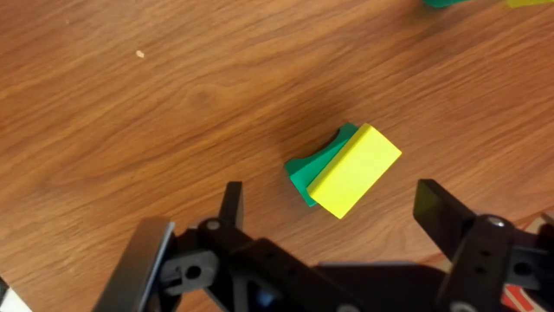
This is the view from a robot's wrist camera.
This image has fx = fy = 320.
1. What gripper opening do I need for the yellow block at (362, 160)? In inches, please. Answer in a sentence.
The span of the yellow block at (362, 160) from edge to edge is 1.2 in.
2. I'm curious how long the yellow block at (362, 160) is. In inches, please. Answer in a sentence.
The span of the yellow block at (362, 160) along its longest direction is 2.4 in.
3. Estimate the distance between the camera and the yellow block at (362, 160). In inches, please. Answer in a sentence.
Along the camera's viewing axis, the yellow block at (362, 160) is 8.2 in out.
